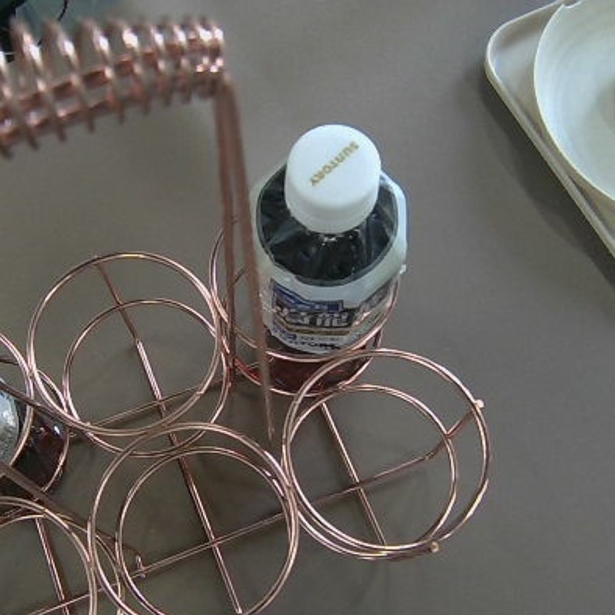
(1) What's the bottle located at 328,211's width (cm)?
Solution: Approximately 5.4 cm
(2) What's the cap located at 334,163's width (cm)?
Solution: Approximately 2.9 cm
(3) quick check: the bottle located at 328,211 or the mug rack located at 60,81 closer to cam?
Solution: The mug rack
